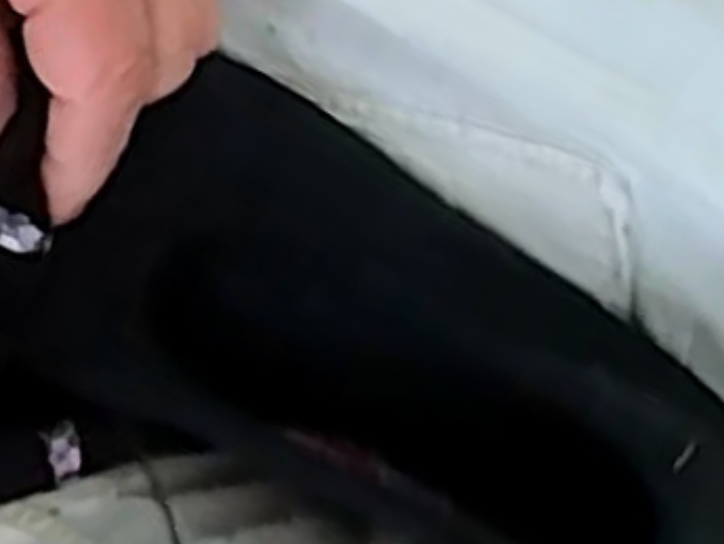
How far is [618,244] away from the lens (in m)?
0.364

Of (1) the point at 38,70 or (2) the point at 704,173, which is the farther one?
(2) the point at 704,173

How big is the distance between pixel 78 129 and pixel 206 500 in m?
0.116

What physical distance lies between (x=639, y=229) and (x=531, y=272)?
0.029 m

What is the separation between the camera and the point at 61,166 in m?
0.319

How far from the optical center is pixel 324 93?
369 millimetres

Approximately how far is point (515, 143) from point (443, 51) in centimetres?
3.0

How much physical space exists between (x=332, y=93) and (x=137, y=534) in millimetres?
123

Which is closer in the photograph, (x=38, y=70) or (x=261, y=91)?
(x=38, y=70)

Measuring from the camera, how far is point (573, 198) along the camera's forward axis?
36.2 cm

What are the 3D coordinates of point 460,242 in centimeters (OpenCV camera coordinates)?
(2.5, -0.7, 35.7)

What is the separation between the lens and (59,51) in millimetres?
300

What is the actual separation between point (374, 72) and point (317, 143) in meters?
0.026

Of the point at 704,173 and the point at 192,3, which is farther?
the point at 704,173

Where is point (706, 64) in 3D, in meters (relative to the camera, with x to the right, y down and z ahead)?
(0.087, -0.052, 0.363)

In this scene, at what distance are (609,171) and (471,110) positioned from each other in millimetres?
38

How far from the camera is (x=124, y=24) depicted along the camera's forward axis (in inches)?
11.92

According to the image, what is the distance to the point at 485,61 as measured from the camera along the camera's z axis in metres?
0.364

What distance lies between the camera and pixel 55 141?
313mm

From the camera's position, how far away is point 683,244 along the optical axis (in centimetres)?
36.1

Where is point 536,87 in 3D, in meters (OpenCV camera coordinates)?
(0.044, -0.046, 0.361)
